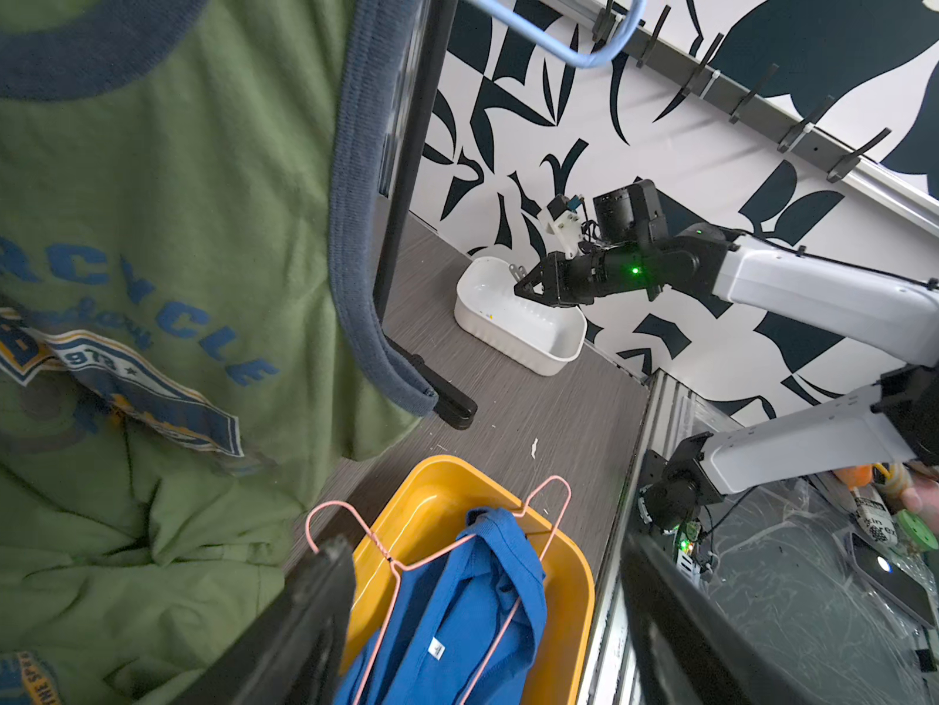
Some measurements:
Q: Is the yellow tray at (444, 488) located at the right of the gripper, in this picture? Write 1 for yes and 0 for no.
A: 0
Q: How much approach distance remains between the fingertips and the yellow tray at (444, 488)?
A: around 31.1 cm
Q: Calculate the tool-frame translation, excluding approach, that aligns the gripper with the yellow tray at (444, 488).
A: left: 4.7 cm / down: 30.3 cm
